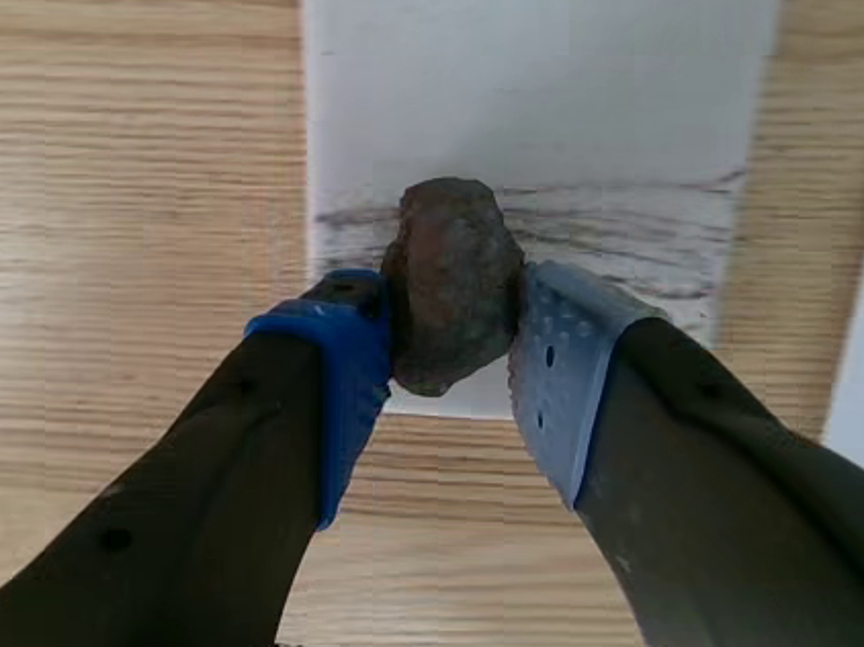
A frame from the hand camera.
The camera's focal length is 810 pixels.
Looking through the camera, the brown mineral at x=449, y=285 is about 4.9 inches away.
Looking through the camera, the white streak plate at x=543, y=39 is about 4.0 inches away.
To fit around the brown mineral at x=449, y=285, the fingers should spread 0.8 inches.
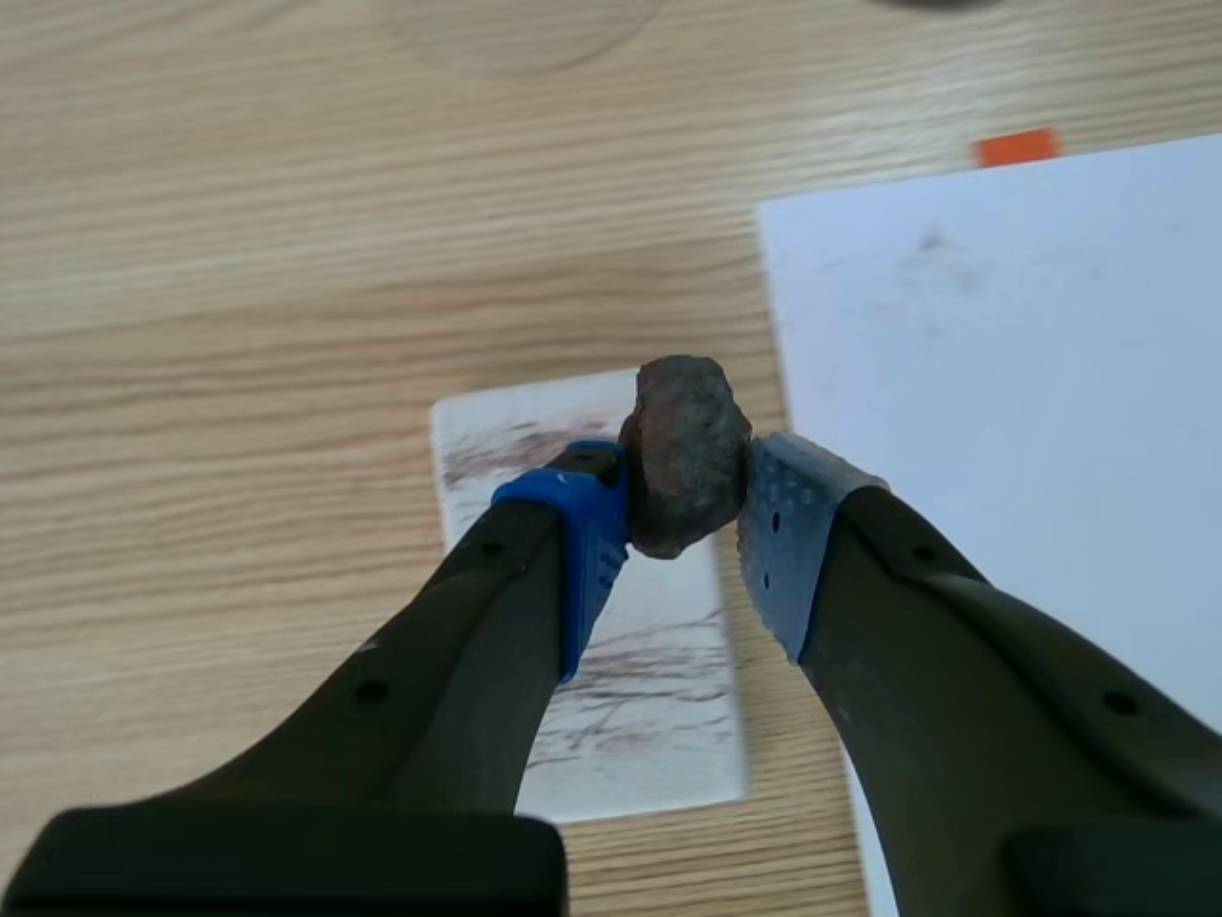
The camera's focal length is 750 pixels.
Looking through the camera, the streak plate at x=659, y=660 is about 6.5 inches away.
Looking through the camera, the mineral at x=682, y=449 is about 5.0 inches away.
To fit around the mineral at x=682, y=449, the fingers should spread 0.8 inches.
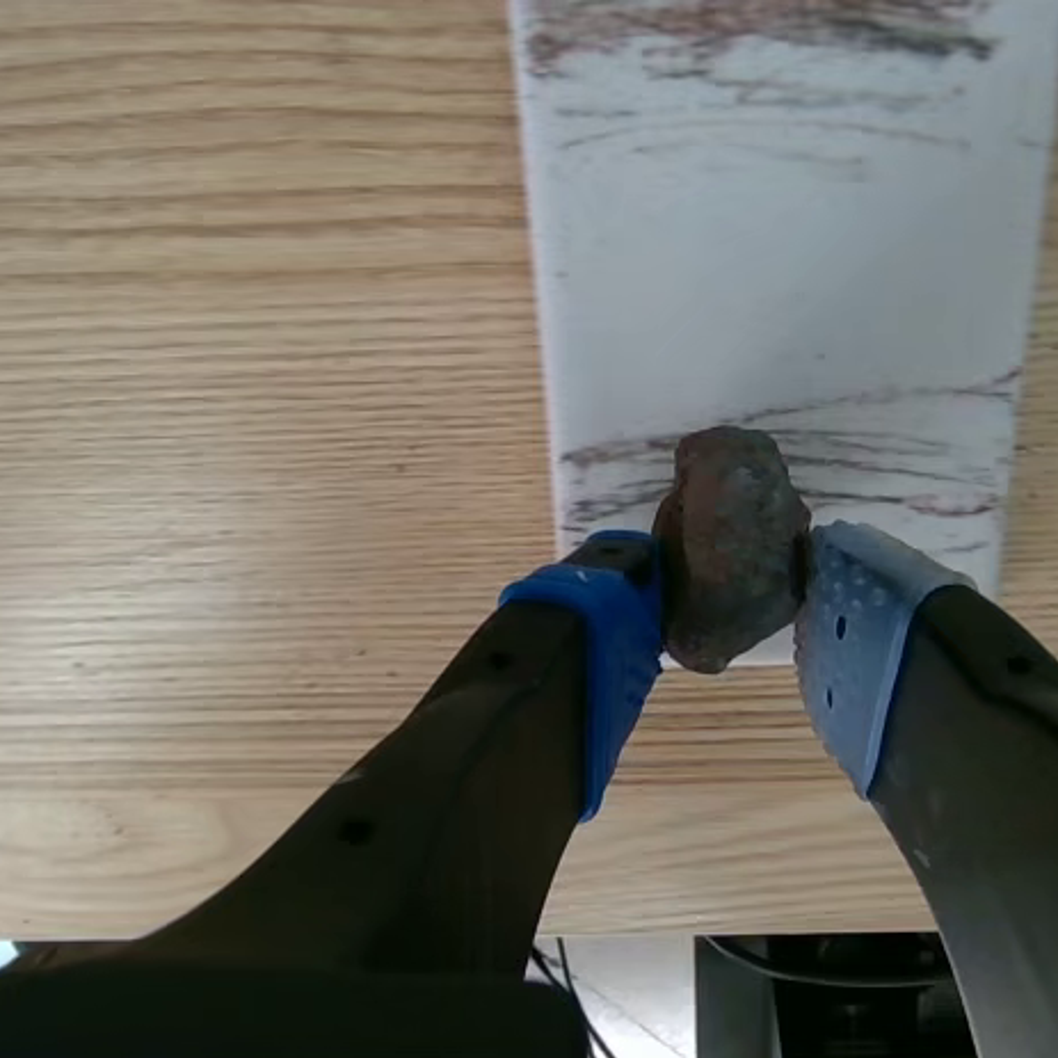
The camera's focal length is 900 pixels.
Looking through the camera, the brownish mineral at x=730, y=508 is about 4.9 inches away.
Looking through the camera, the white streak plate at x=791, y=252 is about 4.1 inches away.
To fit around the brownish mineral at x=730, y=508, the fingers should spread 0.8 inches.
